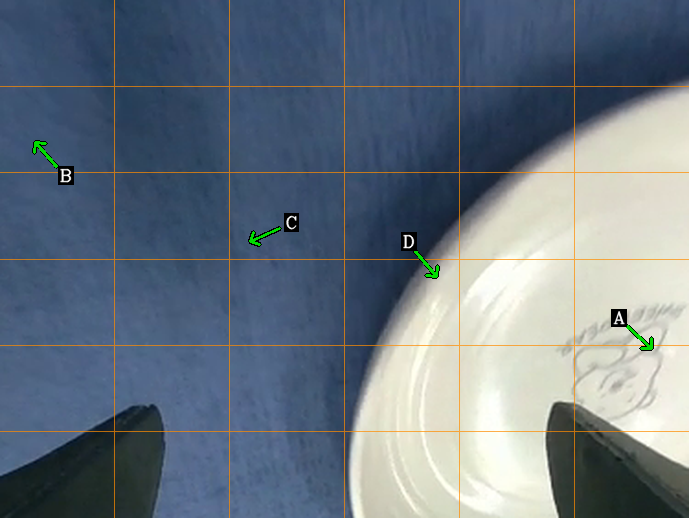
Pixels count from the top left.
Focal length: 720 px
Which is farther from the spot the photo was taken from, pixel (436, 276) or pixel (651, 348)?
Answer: Pixel (651, 348)
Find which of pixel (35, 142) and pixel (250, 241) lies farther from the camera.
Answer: Pixel (250, 241)
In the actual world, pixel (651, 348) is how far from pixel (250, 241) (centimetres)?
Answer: 13.8 centimetres
